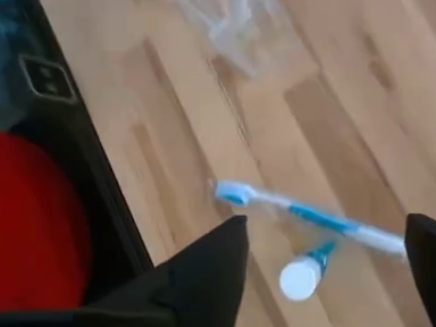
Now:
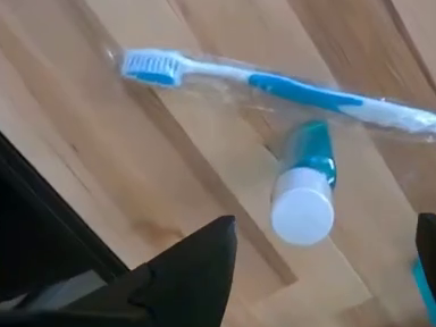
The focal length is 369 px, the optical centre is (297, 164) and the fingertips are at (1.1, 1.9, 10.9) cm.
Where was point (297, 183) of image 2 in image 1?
[300, 262]
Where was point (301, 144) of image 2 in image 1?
[315, 249]
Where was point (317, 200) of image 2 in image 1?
[310, 274]
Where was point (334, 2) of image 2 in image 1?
[346, 167]
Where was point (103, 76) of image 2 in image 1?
[203, 196]
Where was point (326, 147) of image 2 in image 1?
[327, 251]
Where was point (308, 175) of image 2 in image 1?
[309, 261]
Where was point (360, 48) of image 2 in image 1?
[361, 195]
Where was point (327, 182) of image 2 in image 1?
[320, 266]
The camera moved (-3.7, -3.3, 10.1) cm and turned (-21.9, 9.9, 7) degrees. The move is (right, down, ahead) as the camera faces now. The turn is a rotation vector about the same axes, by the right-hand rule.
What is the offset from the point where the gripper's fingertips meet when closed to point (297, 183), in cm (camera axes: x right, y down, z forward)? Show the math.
Same point in image 1: (300, 262)
Lens distortion: small
Without the rotation = (300, 262) rotated by (21.9, -9.9, -7) degrees = (239, 122)
Parallax in y = 122 - 183 = -61 px
Pixels from centre = 122 - 164 = -42 px
Depth = (focal length * move down - pixels from centre * move ahead) / parallax = (369 * (-3.3) - (-42) * 10.1) / (-61) = (-1217.7 - (-424.2)) / (-61) = -793.5 / (-61) = 13.0 cm
Right of the camera = (x - centre x) * depth / focal length = (297 - 297) * 13.0 / 369 = 0.0 cm
Down from the camera = (y - centre y) * depth / focal length = (183 - 164) * 13.0 / 369 = 0.7 cm
Offset = (right, down, depth) - fingertips = (0.0, 0.7, 13.0) - (1.1, 1.9, 10.9) = (-1.1, -1.2, 2.1) cm
Between the fingers? no
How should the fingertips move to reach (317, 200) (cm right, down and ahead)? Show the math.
Same point in image 1: (310, 274)
Lens distortion: small
Without the rotation = (310, 274) rotated by (21.9, -9.9, -7) degrees = (250, 132)
Parallax in y = 132 - 200 = -68 px
Pixels from centre = 132 - 164 = -32 px
Depth = (focal length * move down - pixels from centre * move ahead) / parallax = (369 * (-3.3) - (-32) * 10.1) / (-68) = (-1217.7 - (-323.2)) / (-68) = -894.5 / (-68) = 13.2 cm
Right of the camera = (x - centre x) * depth / focal length = (317 - 297) * 13.2 / 369 = 0.7 cm
Down from the camera = (y - centre y) * depth / focal length = (200 - 164) * 13.2 / 369 = 1.3 cm
Offset = (right, down, depth) - fingertips = (0.7, 1.3, 13.2) - (1.1, 1.9, 10.9) = (-0.4, -0.6, 2.3) cm
Between the fingers? no
